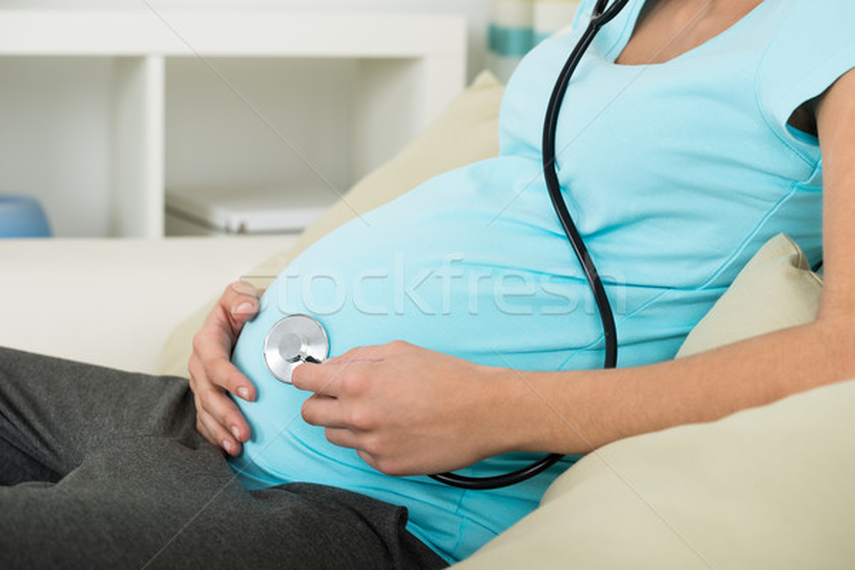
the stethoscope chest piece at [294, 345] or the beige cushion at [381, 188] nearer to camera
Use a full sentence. Of the beige cushion at [381, 188] and the stethoscope chest piece at [294, 345], the one nearer the lens is the stethoscope chest piece.
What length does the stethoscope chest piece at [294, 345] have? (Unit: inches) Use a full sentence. Taking its longest dimension, the stethoscope chest piece at [294, 345] measures about 1.7 inches.
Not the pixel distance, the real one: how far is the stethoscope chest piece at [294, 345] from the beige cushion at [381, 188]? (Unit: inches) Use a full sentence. The actual distance between the stethoscope chest piece at [294, 345] and the beige cushion at [381, 188] is close to 13.9 inches.
